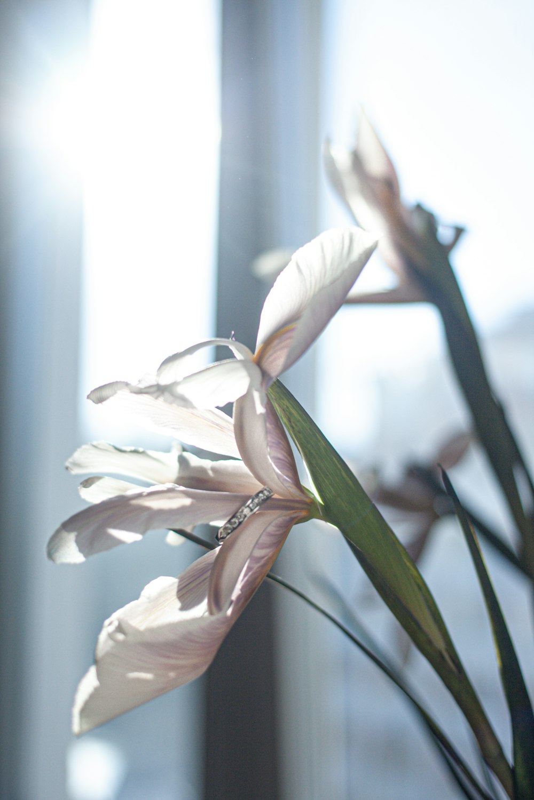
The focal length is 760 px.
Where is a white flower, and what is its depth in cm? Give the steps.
Location: (200, 488)
Opposite edges: (80, 732), (328, 232)
Span in the image = √((328 − 80)² + (732 − 232)²) = 558 px
Actual span ≈ 12.0 cm
Depth = focal length × actual span / span in the image = 760 × 12.0 / 558 = 16.3 cm
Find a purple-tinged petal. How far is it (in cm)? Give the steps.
Location: (137, 519)
Opposite edges: (49, 543), (248, 495)
Span in the image = √((248 − 49)² + (543 − 495)²) = 205 px
Actual span ≈ 4.5 cm
Depth = focal length × actual span / span in the image = 760 × 4.5 / 205 = 16.7 cm
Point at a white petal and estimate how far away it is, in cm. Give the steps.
Location: (167, 633)
Opposite edges: (73, 719), (301, 513)
Span in the image = √((301 − 73)² + (719 − 513)²) = 307 px
Actual span ≈ 6.5 cm
Depth = focal length × actual span / span in the image = 760 × 6.5 / 307 = 16.1 cm
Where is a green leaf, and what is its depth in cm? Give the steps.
Location: (387, 566)
Opposite edges: (275, 384), (509, 793)
Span in the image = √((509 − 275)² + (793 − 384)²) = 471 px
Actual span ≈ 10.3 cm
Depth = focal length × actual span / span in the image = 760 × 10.3 / 471 = 16.6 cm
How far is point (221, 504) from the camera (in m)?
0.173
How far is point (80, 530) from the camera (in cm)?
16.6
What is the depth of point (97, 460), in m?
0.182
